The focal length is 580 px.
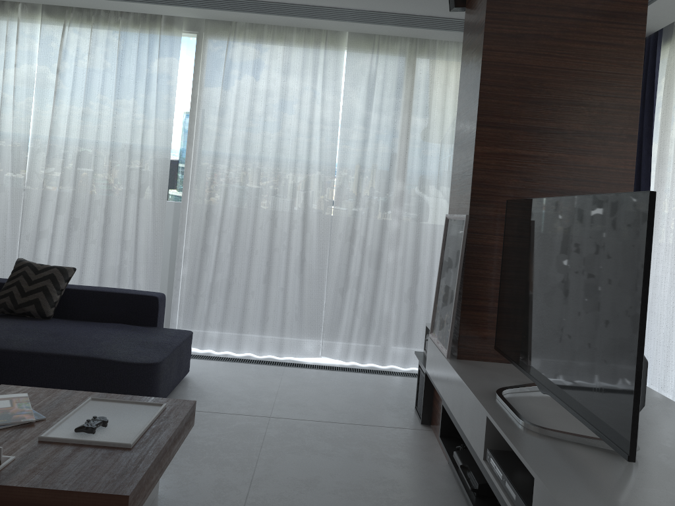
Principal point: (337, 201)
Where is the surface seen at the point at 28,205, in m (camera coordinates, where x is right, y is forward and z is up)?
(-2.40, 4.53, -0.04)

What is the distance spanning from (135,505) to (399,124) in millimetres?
3368

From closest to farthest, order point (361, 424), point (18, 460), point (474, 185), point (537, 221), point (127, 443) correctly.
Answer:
1. point (18, 460)
2. point (127, 443)
3. point (537, 221)
4. point (474, 185)
5. point (361, 424)

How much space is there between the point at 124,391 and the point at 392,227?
228 centimetres

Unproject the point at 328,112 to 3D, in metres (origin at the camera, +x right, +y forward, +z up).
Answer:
(-0.07, 4.54, 0.69)

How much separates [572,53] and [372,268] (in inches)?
88.9

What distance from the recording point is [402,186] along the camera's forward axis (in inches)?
178

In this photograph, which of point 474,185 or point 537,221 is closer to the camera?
point 537,221

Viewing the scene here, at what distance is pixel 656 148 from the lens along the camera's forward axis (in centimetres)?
396

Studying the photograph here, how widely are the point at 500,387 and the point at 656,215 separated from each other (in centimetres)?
213

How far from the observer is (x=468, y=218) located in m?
2.82

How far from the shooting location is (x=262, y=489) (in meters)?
2.39

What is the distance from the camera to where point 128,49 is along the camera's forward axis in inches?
180

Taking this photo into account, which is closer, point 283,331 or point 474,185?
point 474,185

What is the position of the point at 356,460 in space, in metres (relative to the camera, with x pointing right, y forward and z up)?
(0.09, 2.75, -1.23)

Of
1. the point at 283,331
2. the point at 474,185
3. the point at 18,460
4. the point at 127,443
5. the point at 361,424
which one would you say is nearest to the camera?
the point at 18,460

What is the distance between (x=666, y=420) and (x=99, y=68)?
14.3 ft

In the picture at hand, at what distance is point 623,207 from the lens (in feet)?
5.38

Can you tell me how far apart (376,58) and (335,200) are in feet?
3.73

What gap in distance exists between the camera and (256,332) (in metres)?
4.50

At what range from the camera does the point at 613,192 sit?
2842mm

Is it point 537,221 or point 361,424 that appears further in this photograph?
point 361,424

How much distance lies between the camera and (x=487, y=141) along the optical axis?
9.31ft
